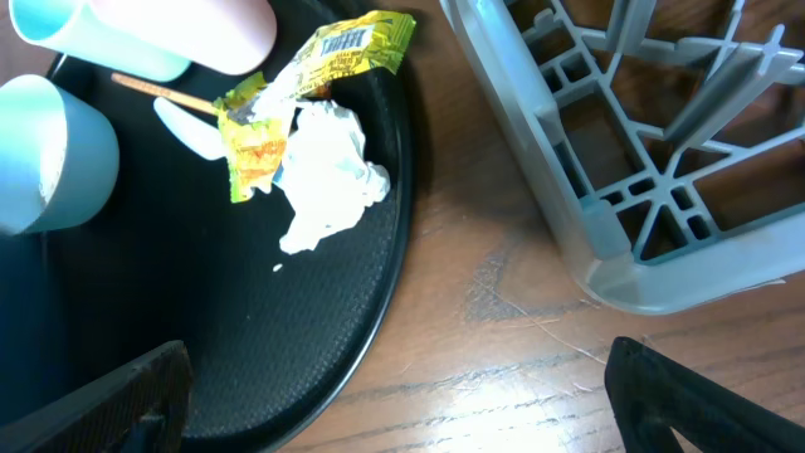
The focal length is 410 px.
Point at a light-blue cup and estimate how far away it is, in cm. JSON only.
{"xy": [68, 165], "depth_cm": 27.2}
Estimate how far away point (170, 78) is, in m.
0.298
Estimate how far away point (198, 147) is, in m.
0.287
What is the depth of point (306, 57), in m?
0.211
